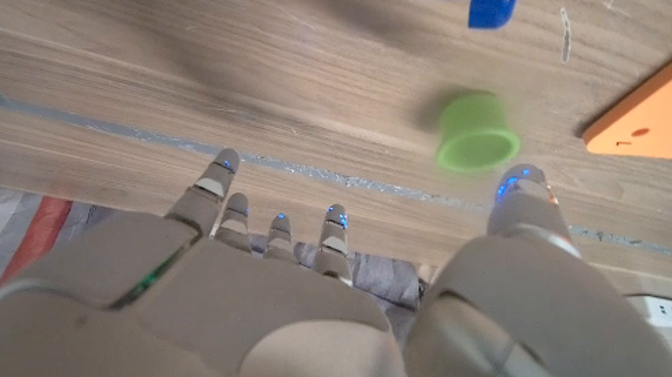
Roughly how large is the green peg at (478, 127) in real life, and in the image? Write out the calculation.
Real span ~ 4.9 cm
Edge pixels: (478, 92), (478, 169)
Span in pixels = 169 - 92 = 77 px
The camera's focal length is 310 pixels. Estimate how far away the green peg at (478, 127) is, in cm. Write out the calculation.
Distance from the camera = focal length * real span / span in pixels = 310 * 4.9 / 77 = 19.7 cm
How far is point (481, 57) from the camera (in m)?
0.179
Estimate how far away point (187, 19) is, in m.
0.177
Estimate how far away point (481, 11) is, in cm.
12.5
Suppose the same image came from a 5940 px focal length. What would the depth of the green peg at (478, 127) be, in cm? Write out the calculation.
Distance from the camera = focal length * real span / span in pixels = 5940 * 4.9 / 77 = 378.0 cm
